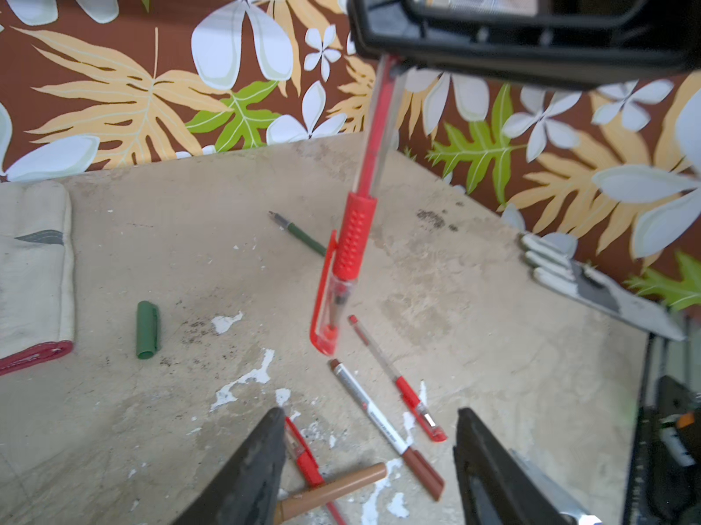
nearer the camera? the spot at (x=299, y=217) or the spot at (x=600, y=243)
Answer:
spot at (x=299, y=217)
nearer the camera? the spot at (x=241, y=213) or the spot at (x=222, y=421)
Answer:
spot at (x=222, y=421)
i need the depth for the spot at (x=65, y=40)
Use centimetres. Round it. Digits only.
Answer:
39
From where this photo was taken, how far away is the spot at (x=499, y=318) (centimetres)? Round it. Digits only.
Answer:
40
Tell me if the spot at (x=562, y=337) is beyond 84 centimeters from the camera. Write 1 for yes and 0 for no.
Answer:
0
What's the length of the vector from the spot at (x=562, y=337) to the spot at (x=222, y=421) (centimetres)? Round it. Digits only.
Answer:
43
